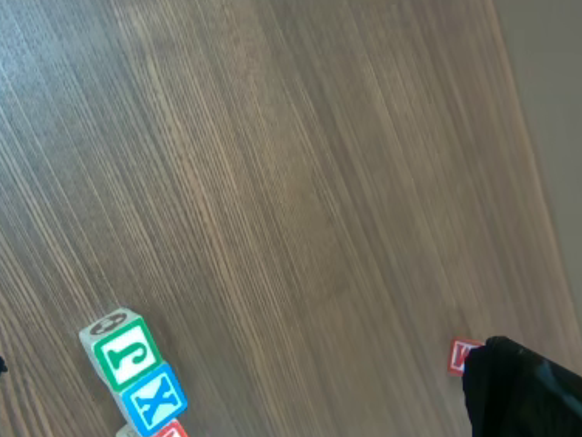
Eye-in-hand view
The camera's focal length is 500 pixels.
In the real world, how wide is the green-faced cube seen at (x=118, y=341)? approx. 3.2 centimetres
